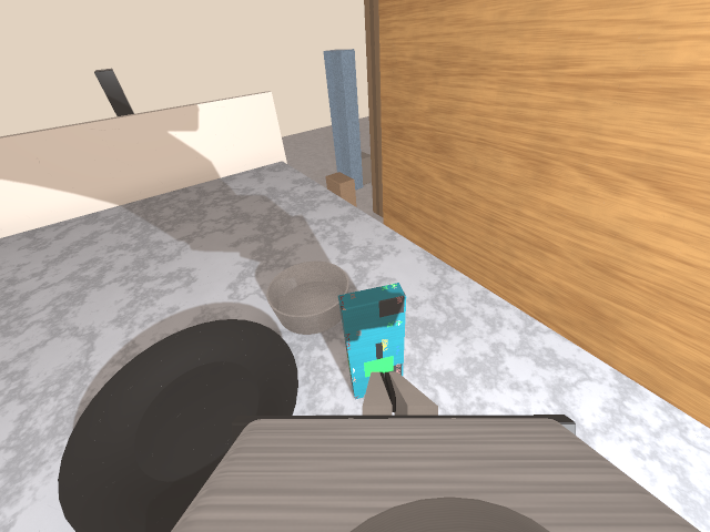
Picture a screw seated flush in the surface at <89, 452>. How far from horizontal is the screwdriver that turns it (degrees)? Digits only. 59
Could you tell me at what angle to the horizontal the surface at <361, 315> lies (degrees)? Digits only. 90
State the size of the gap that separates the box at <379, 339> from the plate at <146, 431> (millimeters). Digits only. 46
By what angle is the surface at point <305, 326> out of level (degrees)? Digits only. 81
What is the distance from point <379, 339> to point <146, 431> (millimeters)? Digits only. 219
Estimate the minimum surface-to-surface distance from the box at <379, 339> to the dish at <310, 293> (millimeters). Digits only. 67
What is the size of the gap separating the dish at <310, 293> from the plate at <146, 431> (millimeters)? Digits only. 16
